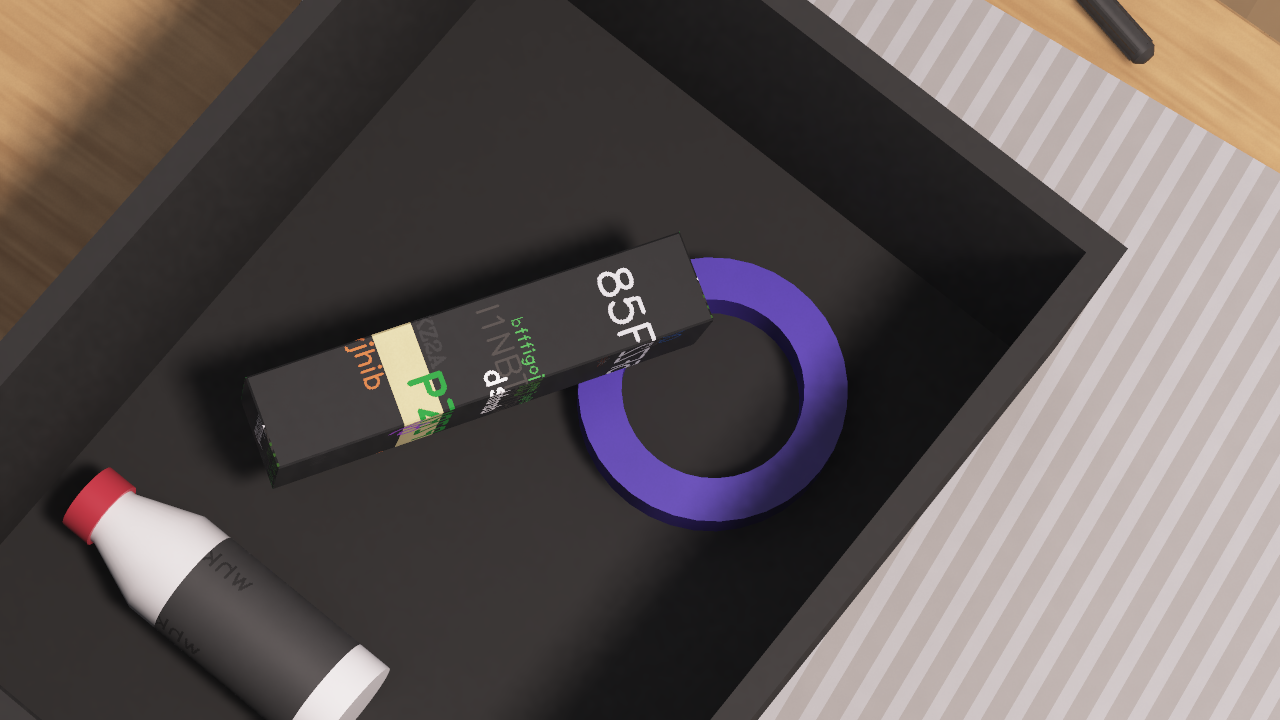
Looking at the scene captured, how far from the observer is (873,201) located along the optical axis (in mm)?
1314

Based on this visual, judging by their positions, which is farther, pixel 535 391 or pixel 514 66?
pixel 514 66

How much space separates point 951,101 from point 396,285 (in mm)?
253

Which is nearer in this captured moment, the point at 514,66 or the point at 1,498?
the point at 1,498

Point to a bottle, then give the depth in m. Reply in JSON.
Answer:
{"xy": [225, 606], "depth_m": 1.265}

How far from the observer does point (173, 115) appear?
136.4 cm

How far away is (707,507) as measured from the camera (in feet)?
4.28

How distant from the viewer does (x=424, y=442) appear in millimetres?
1331

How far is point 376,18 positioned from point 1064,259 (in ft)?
0.94

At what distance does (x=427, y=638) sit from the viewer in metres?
1.31

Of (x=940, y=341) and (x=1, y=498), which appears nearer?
(x=1, y=498)

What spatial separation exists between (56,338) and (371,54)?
0.19m

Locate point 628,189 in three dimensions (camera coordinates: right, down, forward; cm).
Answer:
(-0.5, -7.3, 135.9)

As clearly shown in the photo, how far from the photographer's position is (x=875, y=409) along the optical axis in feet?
4.40

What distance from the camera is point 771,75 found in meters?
1.27

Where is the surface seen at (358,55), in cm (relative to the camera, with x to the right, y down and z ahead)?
(-11.3, -12.2, 127.2)

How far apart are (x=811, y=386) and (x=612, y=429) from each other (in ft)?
0.28

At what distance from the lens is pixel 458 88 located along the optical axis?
1366mm
